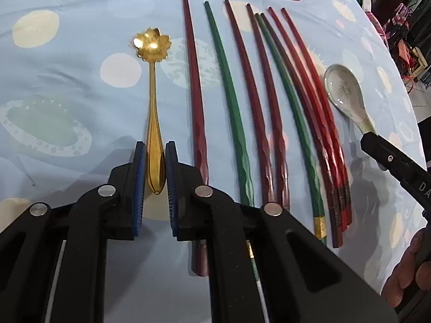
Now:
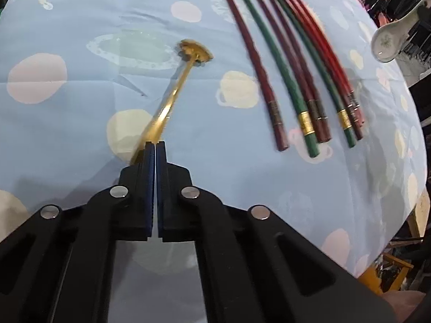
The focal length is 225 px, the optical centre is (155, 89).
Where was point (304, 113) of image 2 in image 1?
hidden
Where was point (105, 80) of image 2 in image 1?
[3, 158]
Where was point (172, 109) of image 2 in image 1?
hidden
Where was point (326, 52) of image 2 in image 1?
[323, 125]
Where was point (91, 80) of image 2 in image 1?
out of view
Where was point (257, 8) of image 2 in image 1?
[232, 61]
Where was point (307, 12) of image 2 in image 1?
[309, 62]
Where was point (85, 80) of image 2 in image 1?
out of view
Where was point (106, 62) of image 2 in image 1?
[8, 137]
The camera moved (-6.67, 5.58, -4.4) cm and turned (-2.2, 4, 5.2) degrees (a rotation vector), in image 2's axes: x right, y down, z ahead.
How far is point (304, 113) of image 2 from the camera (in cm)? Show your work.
In image 1: hidden, so can't triangulate
Estimated depth ≈ 16.0 cm
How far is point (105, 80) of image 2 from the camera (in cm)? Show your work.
In image 1: (3, 158)
Lens distortion: too large to triangulate
Estimated depth ≈ 15.4 cm
